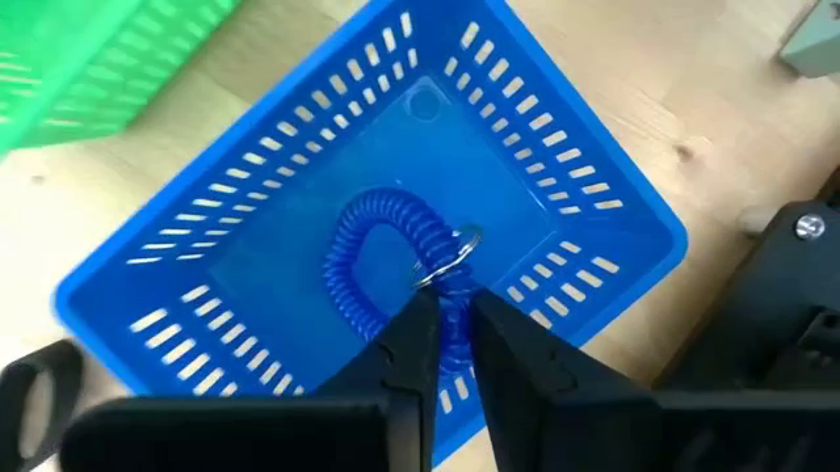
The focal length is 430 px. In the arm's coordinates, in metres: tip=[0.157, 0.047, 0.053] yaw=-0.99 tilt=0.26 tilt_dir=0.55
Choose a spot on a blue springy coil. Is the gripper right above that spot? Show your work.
Blue springy coil: pixel (393, 256)
Going straight down, the gripper lands at: (459, 306)
Gap right in the image ≈ -0.021 m
Gap up in the image ≈ 0.002 m
Image right, in the arm's axes = (cos(yaw), sin(yaw)) = (cos(-0.99), sin(-0.99)) = (0.549, -0.836)
Image up, in the arm's axes = (-sin(yaw), cos(yaw)) = (0.836, 0.549)
Move = gap right × image right + gap up × image up = -0.021 × (0.549, -0.836) + 0.002 × (0.836, 0.549) = (-0.010, 0.019) m
New position = tip + move = (0.157, 0.047) + (-0.010, 0.019) = (0.147, 0.066) m
Distance to move = √((-0.010)² + 0.019²) = 0.021 m
Lined up (within 0.02 m)? 0.021 ≥ 0.02, so no
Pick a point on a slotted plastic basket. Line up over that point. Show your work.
Slotted plastic basket: pixel (184, 262)
Going straight down, the gripper lands at: (459, 306)
Gap right in the image ≈ -0.098 m
Gap up in the image ≈ 0.001 m
Image right, in the arm's axes = (cos(yaw), sin(yaw)) = (cos(-0.99), sin(-0.99)) = (0.549, -0.836)
Image up, in the arm's axes = (-sin(yaw), cos(yaw)) = (0.836, 0.549)
Move = gap right × image right + gap up × image up = -0.098 × (0.549, -0.836) + 0.001 × (0.836, 0.549) = (-0.053, 0.082) m
New position = tip + move = (0.157, 0.047) + (-0.053, 0.082) = (0.104, 0.129) m
Distance to move = √((-0.053)² + 0.082²) = 0.098 m
Lined up before moving (within 0.02 m)? 0.098 ≥ 0.02, so no
